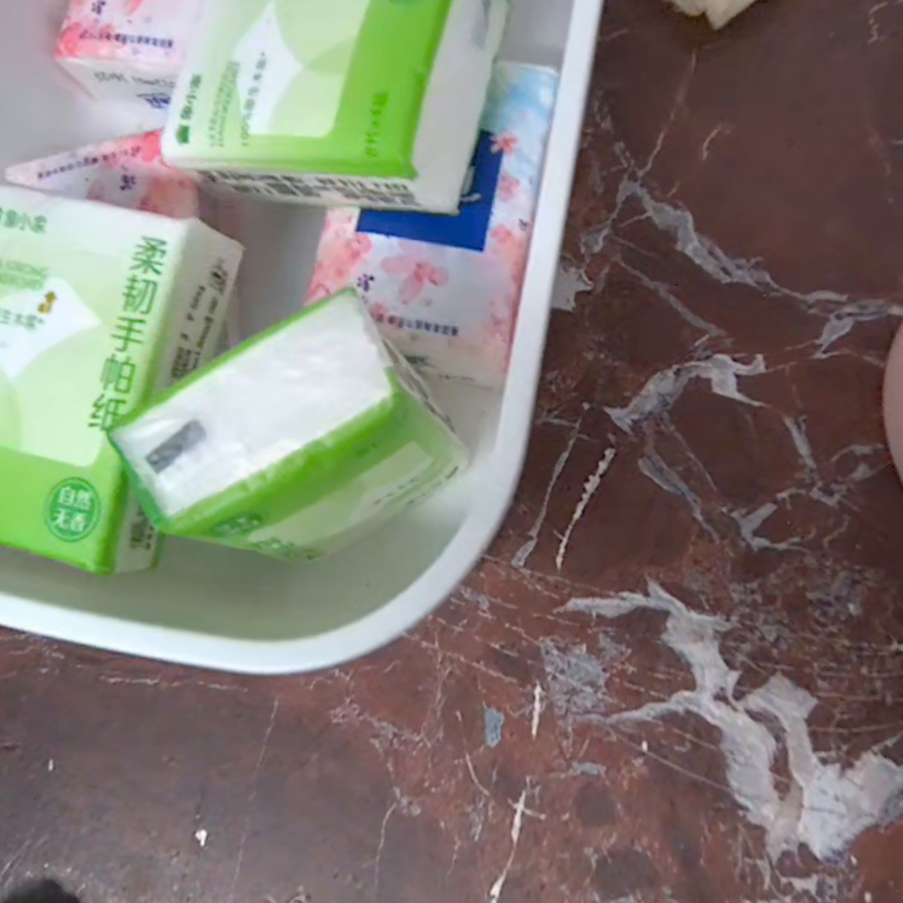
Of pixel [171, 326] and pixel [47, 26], pixel [171, 326] is higher.
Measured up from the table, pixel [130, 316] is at 6.1 centimetres.
